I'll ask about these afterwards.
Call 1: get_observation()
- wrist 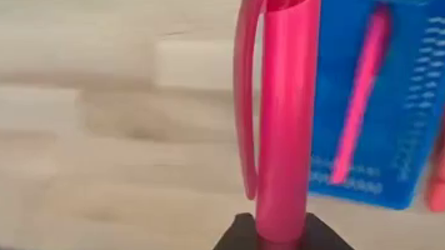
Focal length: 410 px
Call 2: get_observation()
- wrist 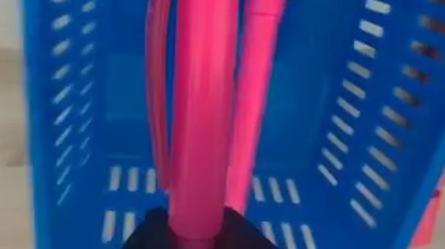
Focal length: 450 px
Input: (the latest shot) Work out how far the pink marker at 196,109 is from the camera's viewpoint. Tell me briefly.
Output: Around 83 millimetres.
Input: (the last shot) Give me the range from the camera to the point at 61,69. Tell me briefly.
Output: It's roughly 122 millimetres from the lens.
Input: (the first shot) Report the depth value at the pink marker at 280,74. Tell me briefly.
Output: That's 81 millimetres.
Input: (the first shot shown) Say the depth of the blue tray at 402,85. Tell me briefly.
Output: Somewhere near 316 millimetres.
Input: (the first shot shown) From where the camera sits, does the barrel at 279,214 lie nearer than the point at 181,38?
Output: yes
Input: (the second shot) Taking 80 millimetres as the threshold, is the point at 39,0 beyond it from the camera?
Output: yes
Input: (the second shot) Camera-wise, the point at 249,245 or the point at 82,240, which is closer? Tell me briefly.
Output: The point at 249,245 sits closer.
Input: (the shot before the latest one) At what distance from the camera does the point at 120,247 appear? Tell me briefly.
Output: About 425 millimetres from the camera.
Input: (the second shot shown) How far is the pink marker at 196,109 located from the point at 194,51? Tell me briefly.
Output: About 10 millimetres apart.
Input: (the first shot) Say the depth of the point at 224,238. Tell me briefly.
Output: It's 85 millimetres away.
